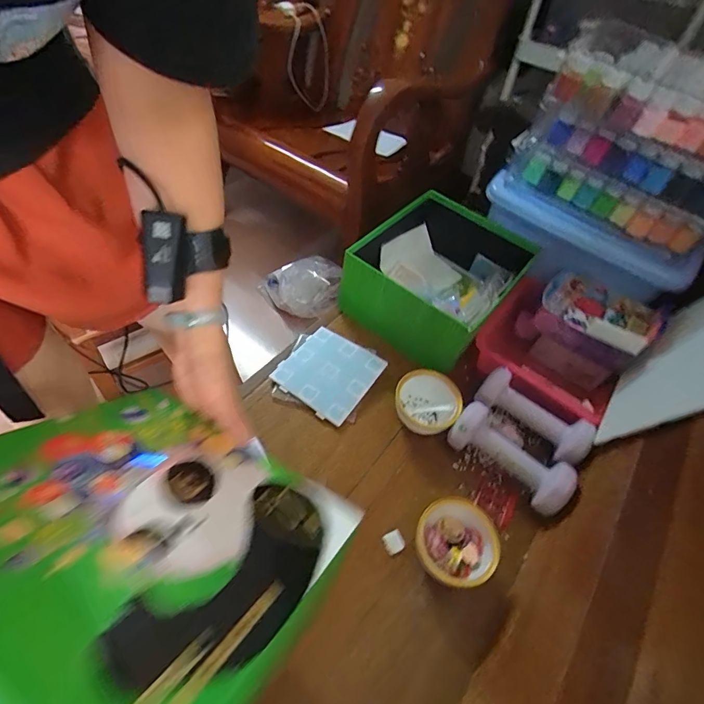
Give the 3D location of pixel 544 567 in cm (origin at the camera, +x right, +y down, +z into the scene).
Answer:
(24.1, 26.9, 51.9)

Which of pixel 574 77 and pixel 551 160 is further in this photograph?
pixel 551 160

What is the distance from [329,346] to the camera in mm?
728

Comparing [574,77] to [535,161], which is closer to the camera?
[574,77]

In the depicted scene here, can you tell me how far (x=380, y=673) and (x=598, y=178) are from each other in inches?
30.98

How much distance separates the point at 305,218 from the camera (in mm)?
1192

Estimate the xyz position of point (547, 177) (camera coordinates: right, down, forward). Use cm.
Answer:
(36.1, -32.3, 76.7)

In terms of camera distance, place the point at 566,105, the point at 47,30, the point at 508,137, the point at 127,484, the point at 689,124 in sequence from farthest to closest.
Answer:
the point at 508,137, the point at 566,105, the point at 689,124, the point at 127,484, the point at 47,30

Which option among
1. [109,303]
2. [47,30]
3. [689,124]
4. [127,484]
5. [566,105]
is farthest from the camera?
[566,105]

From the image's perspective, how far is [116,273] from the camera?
48.4 centimetres

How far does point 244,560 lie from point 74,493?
0.141m

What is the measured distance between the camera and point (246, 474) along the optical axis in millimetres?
393

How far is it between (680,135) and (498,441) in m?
0.518

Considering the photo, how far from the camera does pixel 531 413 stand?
0.666 meters

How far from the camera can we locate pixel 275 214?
1.259m

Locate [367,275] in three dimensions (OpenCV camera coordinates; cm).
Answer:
(2.7, -13.0, 71.1)

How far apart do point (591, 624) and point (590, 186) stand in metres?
0.661

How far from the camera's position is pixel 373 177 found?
1036 mm

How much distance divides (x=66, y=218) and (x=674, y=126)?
2.534 feet

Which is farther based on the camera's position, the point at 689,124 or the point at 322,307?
the point at 322,307

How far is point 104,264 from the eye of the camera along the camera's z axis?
1.547 feet

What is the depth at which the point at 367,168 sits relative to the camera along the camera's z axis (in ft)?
3.315

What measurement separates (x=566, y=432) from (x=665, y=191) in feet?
1.376
